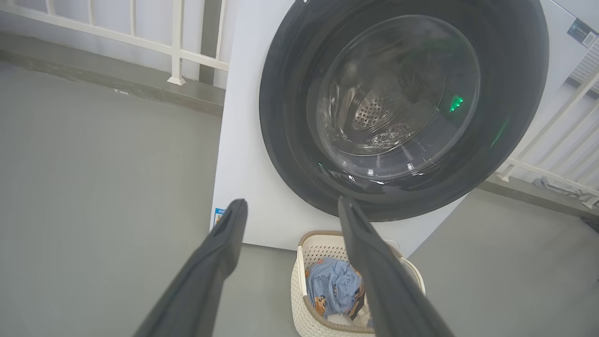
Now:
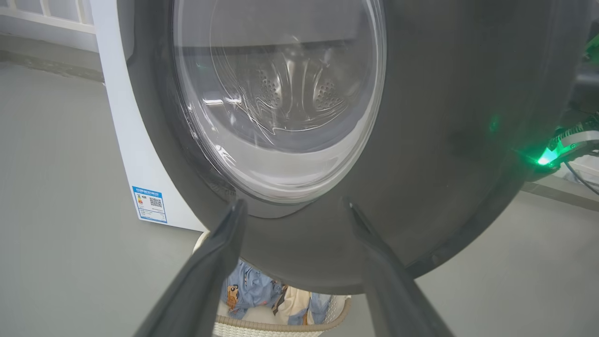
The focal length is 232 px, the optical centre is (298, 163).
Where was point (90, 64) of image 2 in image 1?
[100, 68]
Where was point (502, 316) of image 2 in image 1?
[511, 304]
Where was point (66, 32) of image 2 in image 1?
[69, 32]
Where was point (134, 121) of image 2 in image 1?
[240, 151]
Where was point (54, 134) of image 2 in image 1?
[83, 147]
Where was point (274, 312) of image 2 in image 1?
[352, 317]
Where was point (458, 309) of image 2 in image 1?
[479, 301]
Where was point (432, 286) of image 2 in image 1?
[457, 283]
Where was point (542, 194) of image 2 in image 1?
[517, 198]
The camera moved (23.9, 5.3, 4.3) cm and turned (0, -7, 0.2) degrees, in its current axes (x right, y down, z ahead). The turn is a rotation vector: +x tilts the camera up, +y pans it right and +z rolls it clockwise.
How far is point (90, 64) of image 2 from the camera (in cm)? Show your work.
Match in image 1: (100, 68)
Lens distortion: too large to triangulate
Depth ~ 109.3 cm
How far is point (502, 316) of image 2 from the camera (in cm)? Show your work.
Match in image 1: (511, 304)
Lens distortion: too large to triangulate
Depth ~ 59.7 cm
